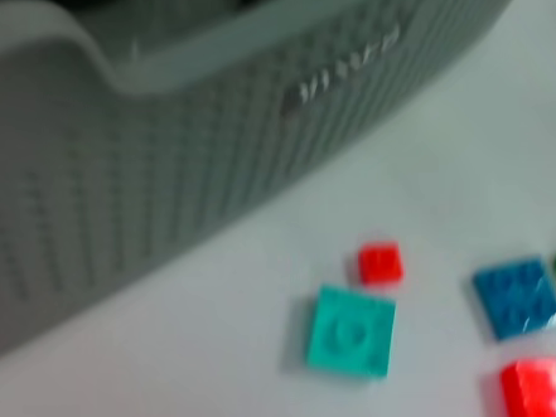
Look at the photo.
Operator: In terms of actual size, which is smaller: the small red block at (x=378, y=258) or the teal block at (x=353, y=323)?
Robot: The small red block.
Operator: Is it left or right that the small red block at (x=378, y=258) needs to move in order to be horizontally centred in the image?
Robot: Left.
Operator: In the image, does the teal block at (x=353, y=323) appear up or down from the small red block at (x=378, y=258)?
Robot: Down.
